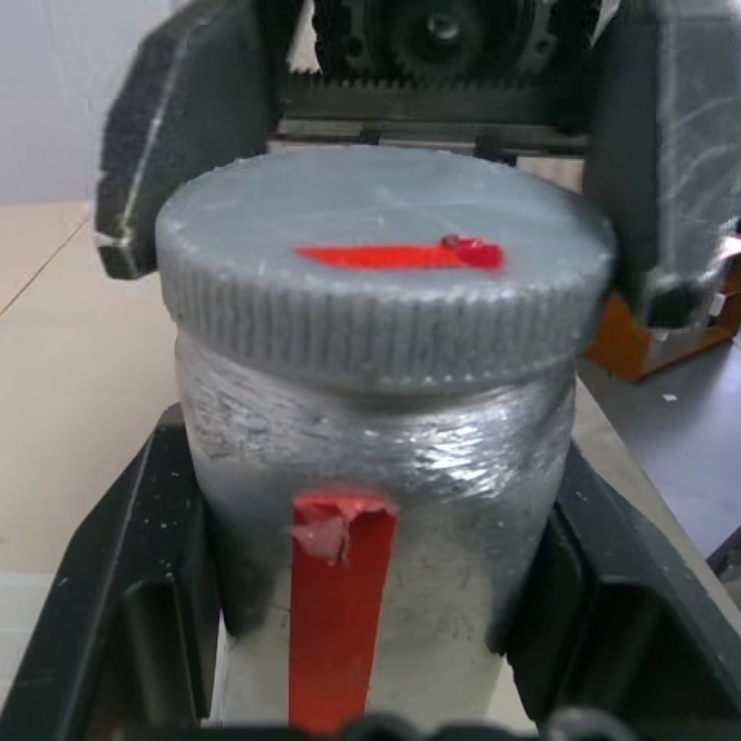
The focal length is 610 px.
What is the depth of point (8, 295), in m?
0.47
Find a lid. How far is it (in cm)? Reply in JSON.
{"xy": [386, 263], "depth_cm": 5.3}
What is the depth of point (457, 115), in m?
0.10
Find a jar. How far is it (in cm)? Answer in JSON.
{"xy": [386, 465], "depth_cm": 5.6}
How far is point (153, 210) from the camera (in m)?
0.06
